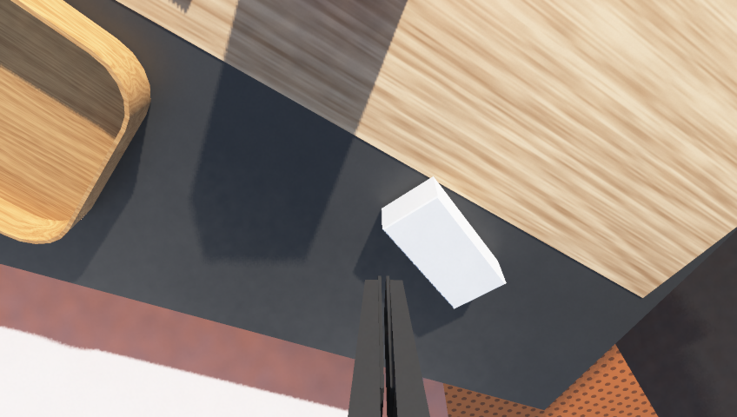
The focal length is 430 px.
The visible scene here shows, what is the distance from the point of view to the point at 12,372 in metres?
0.455

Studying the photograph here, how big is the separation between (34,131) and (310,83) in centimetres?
17.9

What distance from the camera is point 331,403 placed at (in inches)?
22.37

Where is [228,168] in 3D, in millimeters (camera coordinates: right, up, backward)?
(-94, 27, -287)

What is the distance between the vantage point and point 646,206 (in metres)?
0.299

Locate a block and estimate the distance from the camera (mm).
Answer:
(441,243), 285 mm

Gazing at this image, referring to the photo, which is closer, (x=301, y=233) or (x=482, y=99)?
(x=482, y=99)

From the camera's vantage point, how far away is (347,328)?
0.370 m

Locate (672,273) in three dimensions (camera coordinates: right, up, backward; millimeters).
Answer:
(235, -50, -332)

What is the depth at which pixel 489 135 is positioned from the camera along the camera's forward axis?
0.893 ft

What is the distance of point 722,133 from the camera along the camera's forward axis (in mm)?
270

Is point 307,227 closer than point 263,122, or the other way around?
point 263,122

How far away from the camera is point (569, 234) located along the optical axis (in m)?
0.313

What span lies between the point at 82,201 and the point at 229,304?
0.137m

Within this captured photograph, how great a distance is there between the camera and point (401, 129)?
10.64 inches

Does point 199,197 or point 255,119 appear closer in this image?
point 255,119

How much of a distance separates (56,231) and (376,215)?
0.723ft

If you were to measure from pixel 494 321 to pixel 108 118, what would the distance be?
32.2 centimetres
